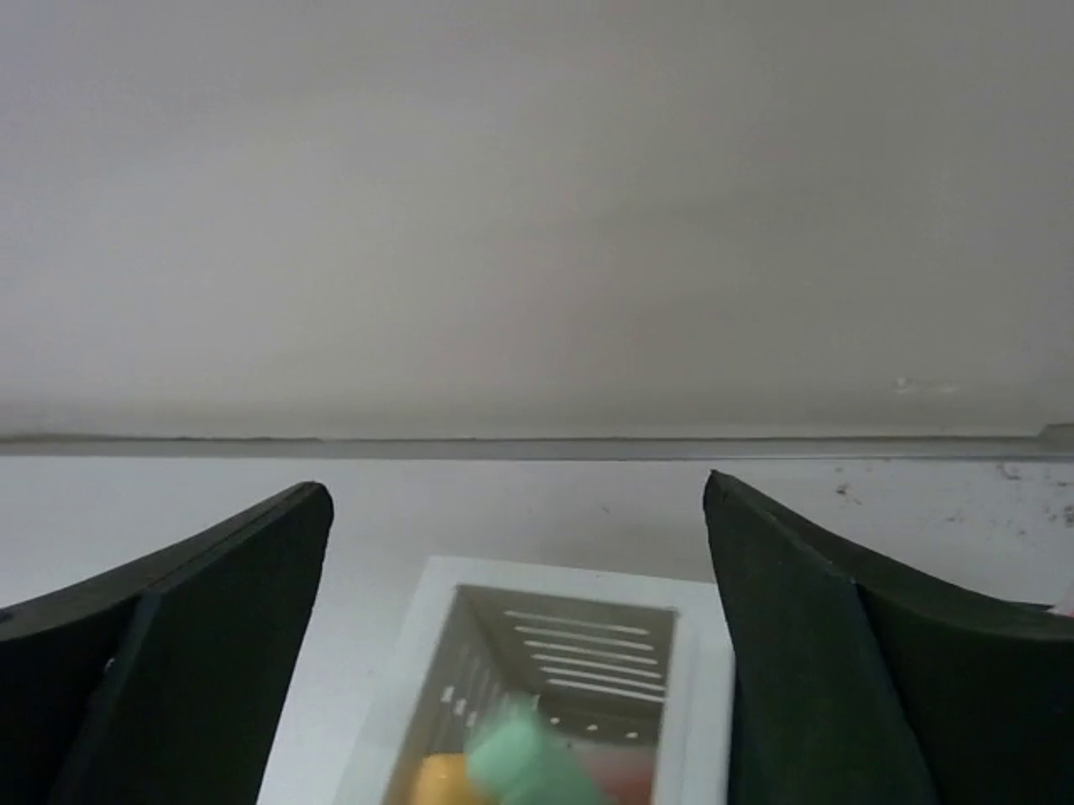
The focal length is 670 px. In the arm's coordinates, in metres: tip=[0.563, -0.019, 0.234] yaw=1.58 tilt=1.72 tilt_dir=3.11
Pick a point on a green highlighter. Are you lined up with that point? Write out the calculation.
Green highlighter: at (521, 762)
Going straight down, the gripper lands at: (635, 784)
Error right in the picture ≈ -0.018 m
Error up in the picture ≈ -0.030 m (measured parallel to the ground, though from here the point appears above the landing spot)
Picture right, in the arm's axes = (cos(yaw), sin(yaw)) = (cos(1.58), sin(1.58)) = (-0.009, 1.000)
Picture up, in the arm's axes = (-sin(yaw), cos(yaw)) = (-1.000, -0.009)
Move = error right * picture right + error up * picture up = -0.018 * (-0.009, 1.000) + (-0.030) * (-1.000, -0.009) = (0.030, -0.018) m
Goal = tip + move = (0.563, -0.019) + (0.030, -0.018) = (0.593, -0.037) m
Length of the move = sqrt(0.030^2 + (-0.018)^2) = 0.035 m
Lined up (within 0.02 m)? 0.035 >= 0.02, so no
